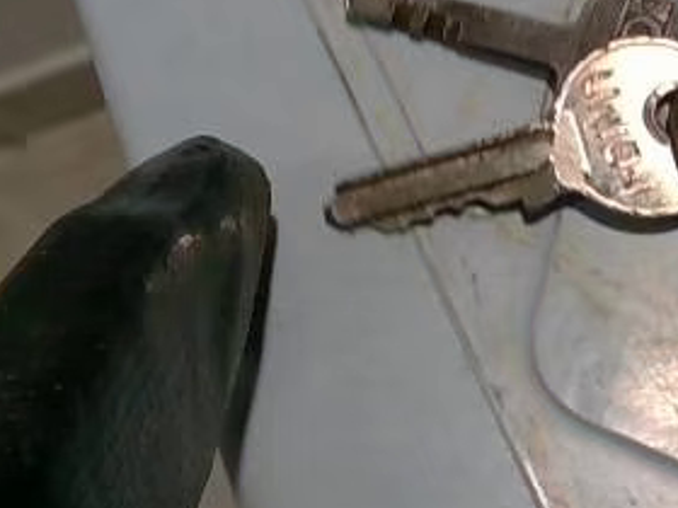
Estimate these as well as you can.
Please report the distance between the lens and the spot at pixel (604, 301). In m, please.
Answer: roughly 0.098 m
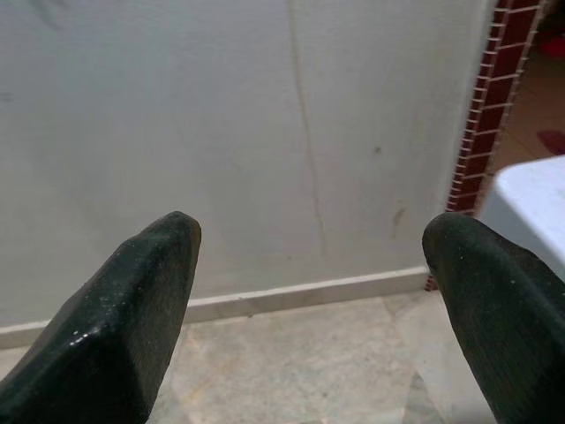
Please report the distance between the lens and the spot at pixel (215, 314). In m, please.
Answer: roughly 0.965 m
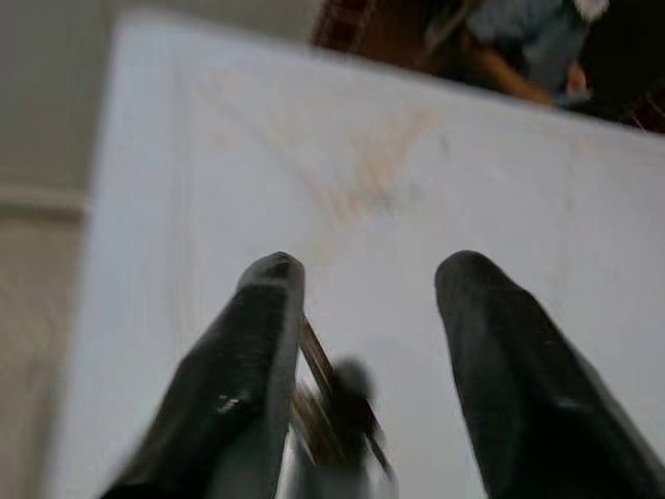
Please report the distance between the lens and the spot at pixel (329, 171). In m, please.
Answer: roughly 0.201 m
